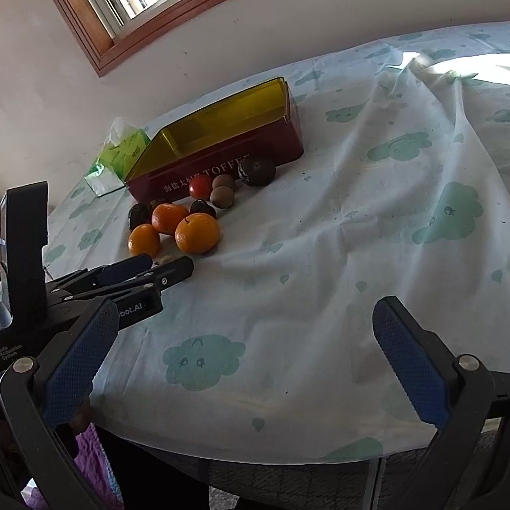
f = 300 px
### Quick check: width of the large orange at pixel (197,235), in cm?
4.1

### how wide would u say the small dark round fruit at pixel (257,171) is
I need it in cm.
3.8

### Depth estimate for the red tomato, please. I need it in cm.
34.0

